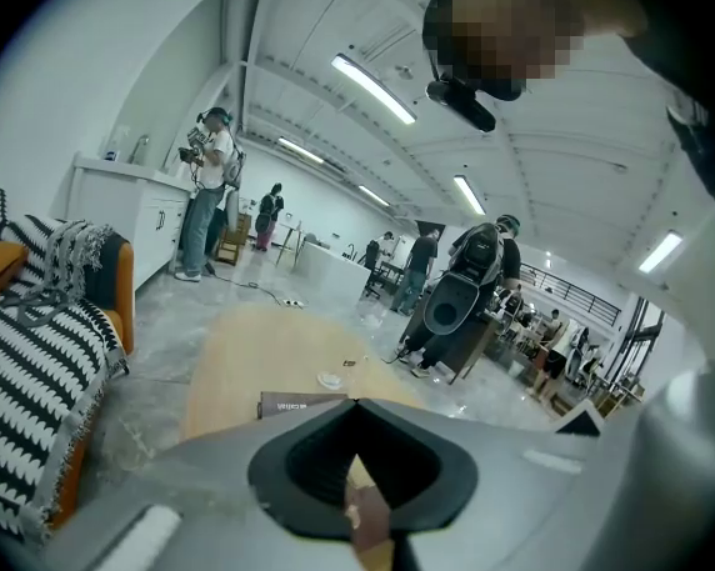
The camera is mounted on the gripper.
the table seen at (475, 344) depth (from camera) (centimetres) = 148
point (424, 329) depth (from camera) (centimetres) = 153
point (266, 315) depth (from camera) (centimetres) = 53
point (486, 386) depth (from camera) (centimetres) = 181
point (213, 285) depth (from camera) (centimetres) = 144
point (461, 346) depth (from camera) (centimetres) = 155
